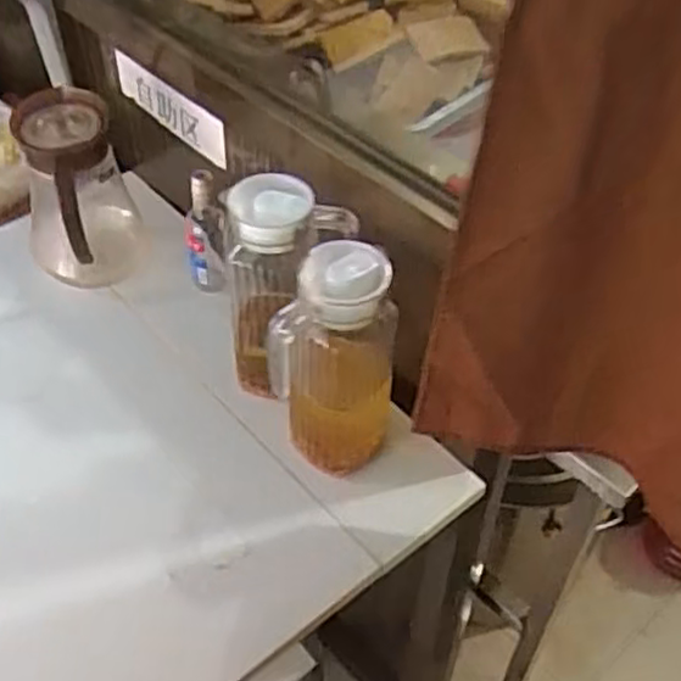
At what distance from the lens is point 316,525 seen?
30.84 inches

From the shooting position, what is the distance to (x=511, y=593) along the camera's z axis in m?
1.186

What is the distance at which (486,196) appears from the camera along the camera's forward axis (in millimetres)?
522

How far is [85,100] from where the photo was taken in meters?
0.928

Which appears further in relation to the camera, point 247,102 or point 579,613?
point 579,613

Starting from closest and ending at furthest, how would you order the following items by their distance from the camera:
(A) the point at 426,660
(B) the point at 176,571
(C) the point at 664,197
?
(C) the point at 664,197, (B) the point at 176,571, (A) the point at 426,660

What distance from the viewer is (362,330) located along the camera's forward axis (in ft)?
2.303

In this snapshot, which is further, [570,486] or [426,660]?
[426,660]

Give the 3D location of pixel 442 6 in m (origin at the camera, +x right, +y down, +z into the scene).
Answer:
(0.108, -0.353, 0.900)

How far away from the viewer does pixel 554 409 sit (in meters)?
0.673

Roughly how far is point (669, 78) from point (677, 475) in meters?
0.311

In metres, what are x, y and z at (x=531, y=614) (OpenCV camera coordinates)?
(0.272, 0.390, 1.195)

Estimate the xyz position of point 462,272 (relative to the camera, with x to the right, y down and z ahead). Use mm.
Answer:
(82, -46, 573)

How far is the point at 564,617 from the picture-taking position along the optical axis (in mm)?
1571

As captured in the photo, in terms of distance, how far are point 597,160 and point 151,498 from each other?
0.519m

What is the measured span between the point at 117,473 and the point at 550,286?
1.556ft

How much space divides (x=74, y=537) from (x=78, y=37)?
68.1 centimetres

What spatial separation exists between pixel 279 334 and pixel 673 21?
1.150 feet

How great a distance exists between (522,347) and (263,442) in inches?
12.44

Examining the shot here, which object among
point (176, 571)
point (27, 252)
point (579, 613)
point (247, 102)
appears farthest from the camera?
point (579, 613)

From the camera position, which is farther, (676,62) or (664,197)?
(664,197)

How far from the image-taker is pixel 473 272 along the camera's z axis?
1.884ft

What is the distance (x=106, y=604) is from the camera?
28.72 inches
